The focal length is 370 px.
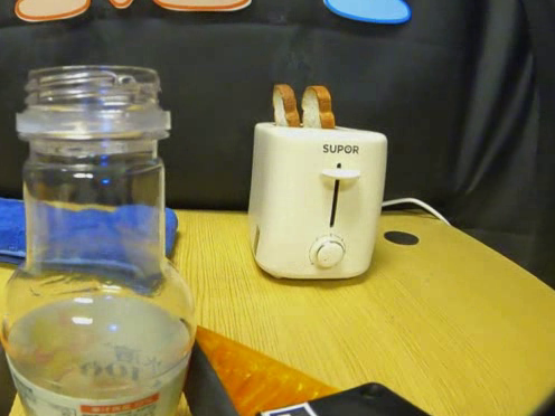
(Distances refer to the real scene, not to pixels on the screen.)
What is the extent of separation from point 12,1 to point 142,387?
624 millimetres

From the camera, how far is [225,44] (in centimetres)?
47.0

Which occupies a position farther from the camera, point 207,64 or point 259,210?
point 207,64

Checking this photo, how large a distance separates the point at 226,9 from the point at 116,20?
16.7 cm

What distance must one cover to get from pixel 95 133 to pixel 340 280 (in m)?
0.353

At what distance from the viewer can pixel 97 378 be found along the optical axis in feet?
0.265

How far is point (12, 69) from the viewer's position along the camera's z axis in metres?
0.406

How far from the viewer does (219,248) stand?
1.469 feet

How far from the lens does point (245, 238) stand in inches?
19.31

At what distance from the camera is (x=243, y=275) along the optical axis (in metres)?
0.379

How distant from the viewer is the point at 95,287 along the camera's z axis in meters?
0.085

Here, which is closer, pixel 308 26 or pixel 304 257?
pixel 304 257

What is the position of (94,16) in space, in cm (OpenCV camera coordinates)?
(-24.2, -32.8, 40.7)

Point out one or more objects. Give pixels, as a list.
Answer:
- clear bottle [97,286]

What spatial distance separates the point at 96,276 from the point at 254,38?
0.493 m

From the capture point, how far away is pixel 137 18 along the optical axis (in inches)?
16.71

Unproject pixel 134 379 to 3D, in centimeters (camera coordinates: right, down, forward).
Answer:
(-3.4, 5.7, 8.7)

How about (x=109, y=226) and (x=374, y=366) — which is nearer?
(x=109, y=226)
